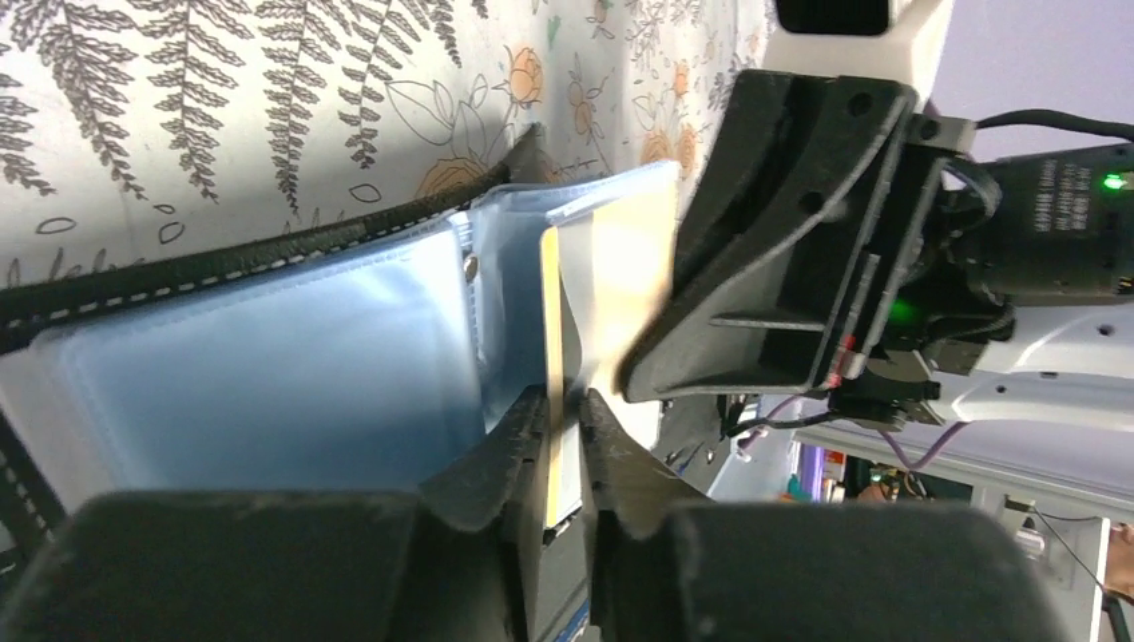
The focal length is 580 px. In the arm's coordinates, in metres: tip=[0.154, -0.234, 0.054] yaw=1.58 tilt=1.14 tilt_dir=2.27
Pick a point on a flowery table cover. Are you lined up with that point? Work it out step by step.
Flowery table cover: pixel (218, 123)
Where the gripper would land if it went straight down: (495, 384)
Error right in the picture ≈ -0.053 m
Error up in the picture ≈ 0.065 m
Picture right, in the arm's axes = (cos(yaw), sin(yaw)) = (cos(1.58), sin(1.58)) = (-0.009, 1.000)
Picture up, in the arm's axes = (-sin(yaw), cos(yaw)) = (-1.000, -0.009)
Move = error right × picture right + error up × picture up = -0.053 × (-0.009, 1.000) + 0.065 × (-1.000, -0.009) = (-0.065, -0.054) m
New position = tip + move = (0.154, -0.234) + (-0.065, -0.054) = (0.089, -0.288) m
Length of the move = √((-0.065)² + (-0.054)²) = 0.085 m
Lined up (within 0.02 m)? 0.085 ≥ 0.02, so no
